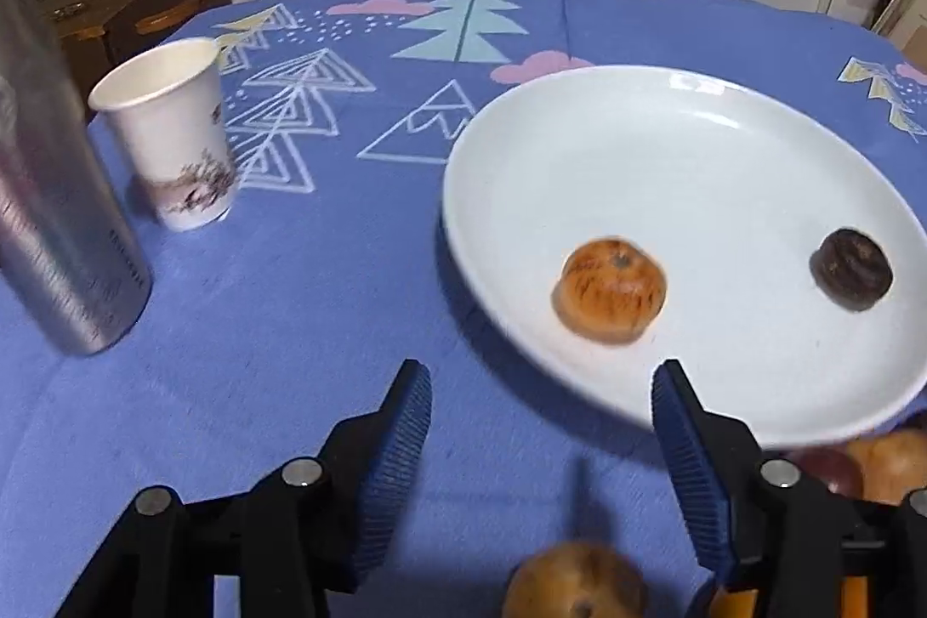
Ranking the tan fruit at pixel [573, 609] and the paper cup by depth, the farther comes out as the paper cup.
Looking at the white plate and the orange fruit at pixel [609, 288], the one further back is the white plate.
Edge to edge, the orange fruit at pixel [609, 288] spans 4.0 cm.
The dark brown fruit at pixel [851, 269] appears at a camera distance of 22.0 cm.
